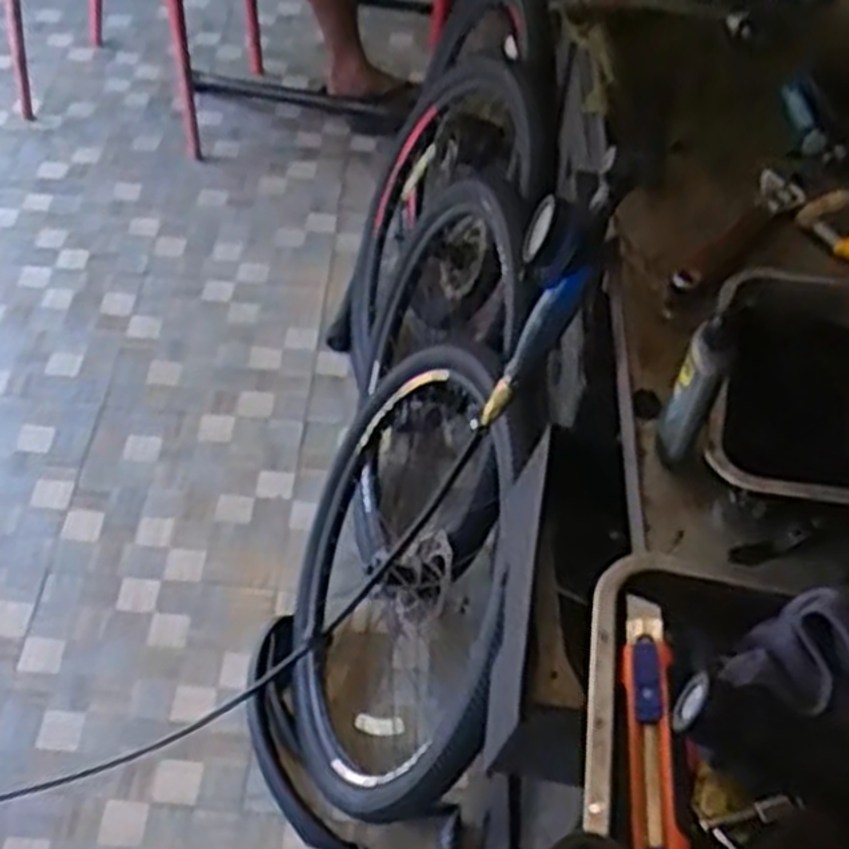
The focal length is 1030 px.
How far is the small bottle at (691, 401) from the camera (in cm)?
75.8
